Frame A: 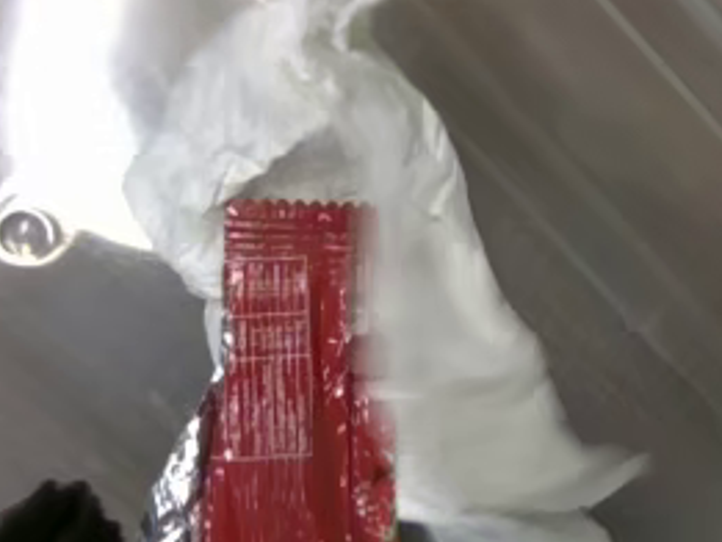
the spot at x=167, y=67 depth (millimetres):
201
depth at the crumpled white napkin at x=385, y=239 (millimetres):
170
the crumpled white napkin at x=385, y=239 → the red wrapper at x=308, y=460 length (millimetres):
43
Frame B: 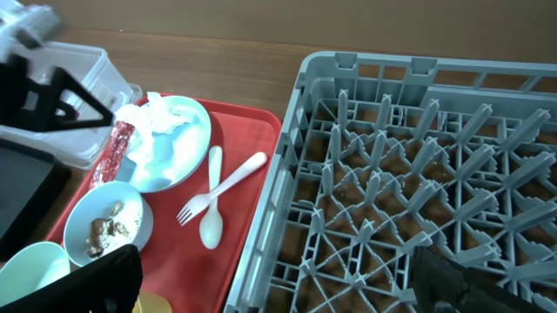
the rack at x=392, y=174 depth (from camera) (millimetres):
378
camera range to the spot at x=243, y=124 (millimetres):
470
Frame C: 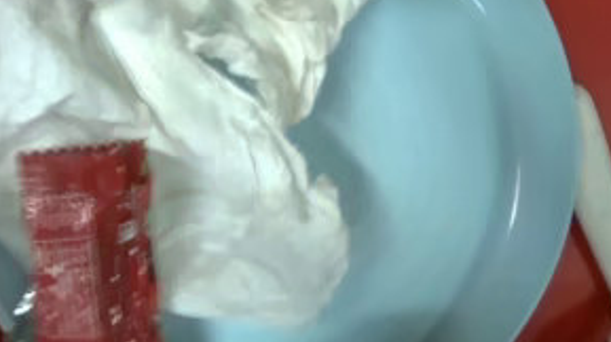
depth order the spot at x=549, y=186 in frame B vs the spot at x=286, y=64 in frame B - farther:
spot at x=286, y=64 in frame B
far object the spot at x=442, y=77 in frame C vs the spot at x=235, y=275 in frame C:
spot at x=442, y=77 in frame C
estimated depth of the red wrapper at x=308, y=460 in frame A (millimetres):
173
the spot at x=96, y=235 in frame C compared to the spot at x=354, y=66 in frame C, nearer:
spot at x=96, y=235 in frame C
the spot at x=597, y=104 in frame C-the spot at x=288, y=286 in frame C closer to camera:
spot at x=288, y=286 in frame C
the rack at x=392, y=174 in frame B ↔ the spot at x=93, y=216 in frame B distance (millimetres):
435
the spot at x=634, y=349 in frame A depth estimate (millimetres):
206
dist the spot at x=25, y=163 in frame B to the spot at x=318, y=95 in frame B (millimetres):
551
